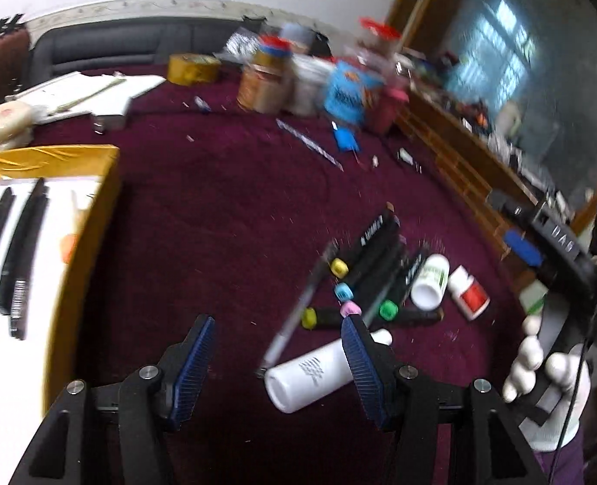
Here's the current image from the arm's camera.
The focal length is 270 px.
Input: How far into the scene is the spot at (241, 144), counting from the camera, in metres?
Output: 0.332
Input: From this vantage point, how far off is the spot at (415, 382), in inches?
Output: 2.8
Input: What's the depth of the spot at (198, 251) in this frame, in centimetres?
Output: 20.4
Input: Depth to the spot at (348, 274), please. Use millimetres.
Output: 225
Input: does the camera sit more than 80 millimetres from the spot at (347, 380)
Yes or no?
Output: yes
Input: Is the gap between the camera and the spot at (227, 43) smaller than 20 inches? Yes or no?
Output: no
